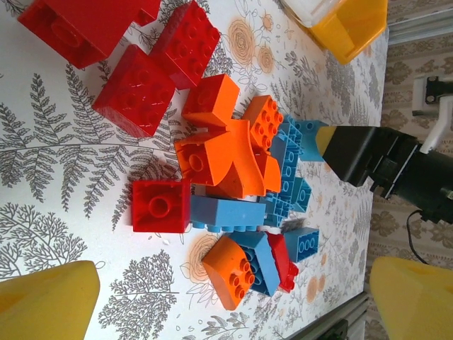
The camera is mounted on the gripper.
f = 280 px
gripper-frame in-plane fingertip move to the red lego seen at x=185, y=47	30 millimetres to the left / 66 millimetres up
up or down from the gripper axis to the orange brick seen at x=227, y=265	down
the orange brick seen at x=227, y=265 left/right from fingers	3 millimetres to the left
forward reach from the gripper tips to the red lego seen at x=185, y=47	120 millimetres
